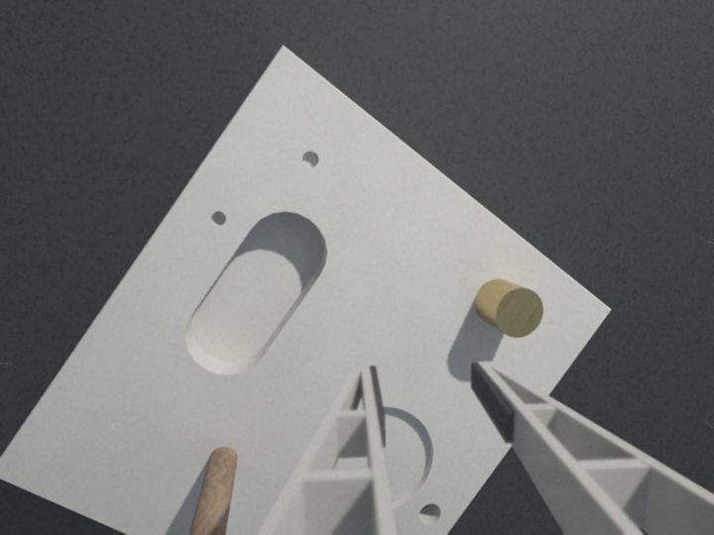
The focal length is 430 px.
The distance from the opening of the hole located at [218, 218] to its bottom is 0.4 centimeters.
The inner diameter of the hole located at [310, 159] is 0.6 centimeters.
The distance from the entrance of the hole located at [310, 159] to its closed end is 0.3 centimeters.
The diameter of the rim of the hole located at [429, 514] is 1.1 centimeters.
